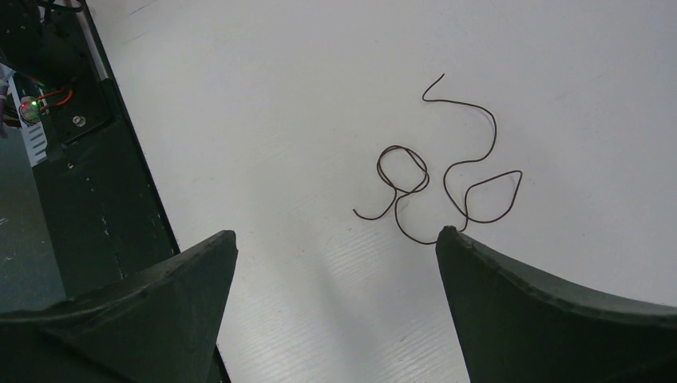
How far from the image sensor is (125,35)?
454mm

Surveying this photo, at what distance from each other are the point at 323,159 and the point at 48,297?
0.342m

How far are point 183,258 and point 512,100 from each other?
0.373 meters

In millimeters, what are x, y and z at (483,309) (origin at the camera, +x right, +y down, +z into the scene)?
(44, 36, 100)

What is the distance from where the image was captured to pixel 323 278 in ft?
1.133

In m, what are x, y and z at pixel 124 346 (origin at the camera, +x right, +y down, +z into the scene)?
(-0.044, 0.033, 0.071)

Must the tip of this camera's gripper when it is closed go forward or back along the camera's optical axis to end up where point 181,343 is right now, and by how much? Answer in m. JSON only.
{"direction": "back", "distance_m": 0.053}

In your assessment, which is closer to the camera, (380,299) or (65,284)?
(380,299)

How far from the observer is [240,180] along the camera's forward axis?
0.383 meters

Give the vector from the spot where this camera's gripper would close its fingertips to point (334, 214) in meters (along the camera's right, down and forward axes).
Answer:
(0.001, 0.008, 0.211)

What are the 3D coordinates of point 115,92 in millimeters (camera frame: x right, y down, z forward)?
(-281, -124, 438)

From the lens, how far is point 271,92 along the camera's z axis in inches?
15.96

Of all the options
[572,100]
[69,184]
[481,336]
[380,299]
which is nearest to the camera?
[481,336]

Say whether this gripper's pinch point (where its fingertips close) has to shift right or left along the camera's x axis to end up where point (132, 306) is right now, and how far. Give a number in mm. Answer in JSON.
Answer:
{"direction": "left", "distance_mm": 43}

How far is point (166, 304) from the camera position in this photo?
0.088 meters

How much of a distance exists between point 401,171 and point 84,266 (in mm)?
367

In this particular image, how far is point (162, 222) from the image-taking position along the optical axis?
15.11 inches

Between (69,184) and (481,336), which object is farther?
(69,184)

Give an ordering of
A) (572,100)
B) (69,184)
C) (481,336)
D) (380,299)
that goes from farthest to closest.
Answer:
(69,184), (572,100), (380,299), (481,336)

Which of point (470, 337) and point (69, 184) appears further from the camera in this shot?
point (69, 184)

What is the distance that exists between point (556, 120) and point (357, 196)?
0.740 ft

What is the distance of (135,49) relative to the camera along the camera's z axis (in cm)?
44.7

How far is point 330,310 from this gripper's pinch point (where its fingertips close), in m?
0.214

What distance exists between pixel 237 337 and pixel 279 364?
50 mm

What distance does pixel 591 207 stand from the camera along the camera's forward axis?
331 millimetres

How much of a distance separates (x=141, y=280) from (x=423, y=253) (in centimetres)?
28.9

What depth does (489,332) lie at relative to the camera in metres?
0.096
